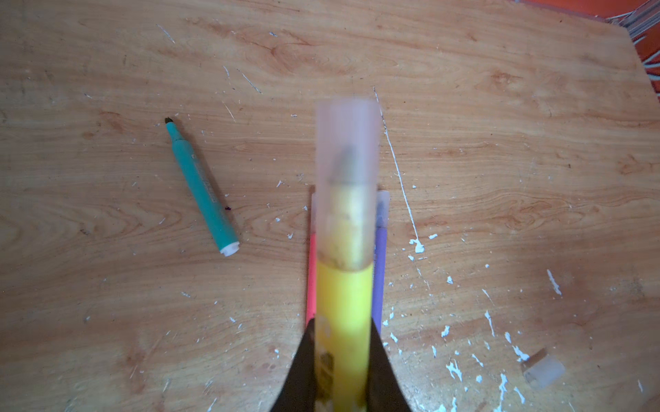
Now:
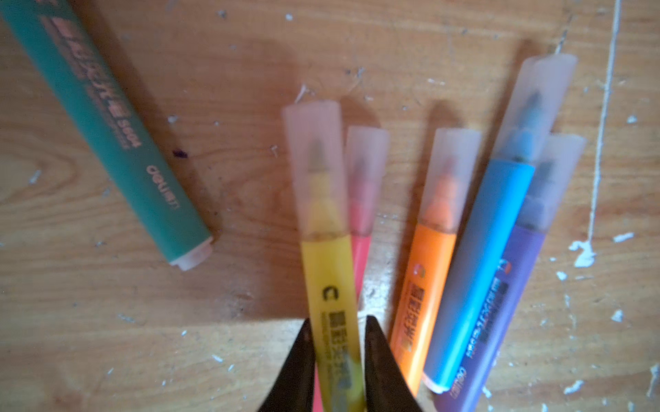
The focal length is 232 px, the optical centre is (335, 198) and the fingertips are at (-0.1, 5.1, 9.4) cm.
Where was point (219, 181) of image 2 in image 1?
[243, 219]
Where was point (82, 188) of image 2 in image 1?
[181, 225]
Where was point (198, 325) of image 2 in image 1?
[224, 297]
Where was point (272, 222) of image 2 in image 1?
[266, 237]
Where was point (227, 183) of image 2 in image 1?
[247, 220]
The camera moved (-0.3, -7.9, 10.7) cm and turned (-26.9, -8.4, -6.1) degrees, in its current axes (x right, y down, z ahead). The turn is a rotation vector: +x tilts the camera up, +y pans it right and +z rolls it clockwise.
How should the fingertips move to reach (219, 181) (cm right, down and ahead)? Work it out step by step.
Same point in image 1: (243, 219)
Lens distortion: small
With the camera's turn undone = (243, 219) rotated by (26.9, 8.4, 6.1) degrees = (280, 98)
Disparity in y = 98 - 181 = -83 px
Pixels from centre = 98 - 198 = -100 px
Depth = (focal length * move down - pixels from centre * move ahead) / disparity = (232 * (-7.9) - (-100) * 10.7) / (-83) = (-1832.8 - (-1070)) / (-83) = -762.8 / (-83) = 9.2 cm
Right of the camera = (x - centre x) * depth / focal length = (219 - 335) * 9.2 / 232 = -4.6 cm
Down from the camera = (y - centre y) * depth / focal length = (181 - 198) * 9.2 / 232 = -0.7 cm
From the fingertips = (right, down, depth) - fingertips = (-4.6, -0.7, 9.2) - (-0.1, 5.1, 9.4) = (-4.5, -5.8, -0.2) cm
Between the fingers? no
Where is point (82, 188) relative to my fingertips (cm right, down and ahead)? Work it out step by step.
Same point in image 1: (181, 225)
Lens distortion: small
With the camera's turn undone = (181, 225) rotated by (26.9, 8.4, 6.1) degrees = (221, 100)
Disparity in x = 221 - 82 = 139 px
Pixels from centre = 221 - 335 = -114 px
Depth = (focal length * move right - pixels from centre * move ahead) / disparity = (232 * (-0.3) - (-114) * 10.7) / 139 = (-69.6 - (-1219.8)) / 139 = 1150.2 / 139 = 8.3 cm
Right of the camera = (x - centre x) * depth / focal length = (82 - 335) * 8.3 / 232 = -9.1 cm
Down from the camera = (y - centre y) * depth / focal length = (188 - 198) * 8.3 / 232 = -0.4 cm
From the fingertips = (right, down, depth) - fingertips = (-9.1, -0.4, 8.3) - (-0.1, 5.1, 9.4) = (-9.0, -5.5, -1.1) cm
Between the fingers? no
